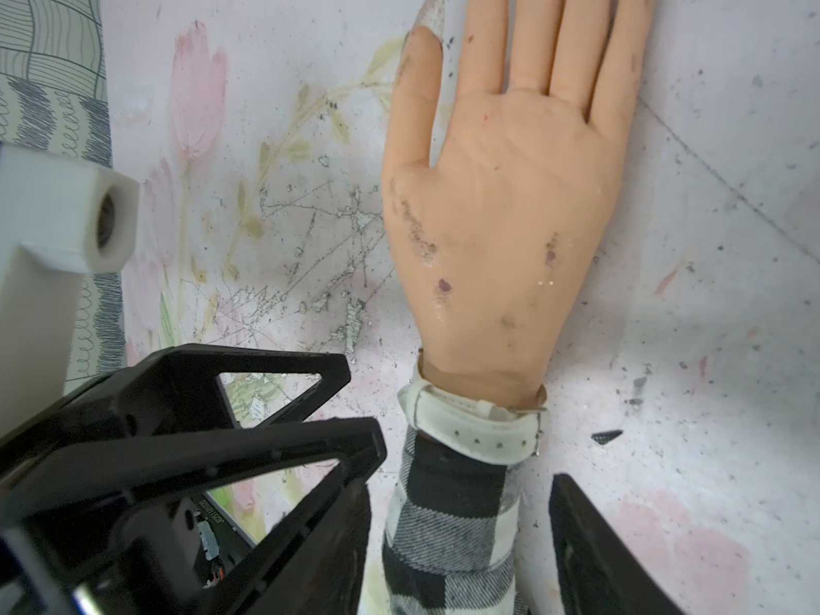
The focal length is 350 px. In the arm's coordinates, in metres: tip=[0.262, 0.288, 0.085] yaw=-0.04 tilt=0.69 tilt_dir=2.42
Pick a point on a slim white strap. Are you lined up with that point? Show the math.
Slim white strap: pixel (493, 434)
Where the gripper would land, going straight down: (494, 463)
Gap right in the picture ≈ 0.000 m
Gap up in the picture ≈ 0.009 m
Picture right, in the arm's axes = (cos(yaw), sin(yaw)) = (cos(-0.04), sin(-0.04)) = (0.999, -0.040)
Picture up, in the arm's axes = (-sin(yaw), cos(yaw)) = (0.040, 0.999)
Move = gap right · picture right + gap up · picture up = 0.000 · (0.999, -0.040) + 0.009 · (0.040, 0.999) = (0.000, 0.009) m
Goal = tip + move = (0.262, 0.288) + (0.000, 0.009) = (0.262, 0.297) m
Length of the move = √(0.000² + 0.009²) = 0.009 m
Lined up (within 0.02 m)? 0.009 < 0.02, so yes
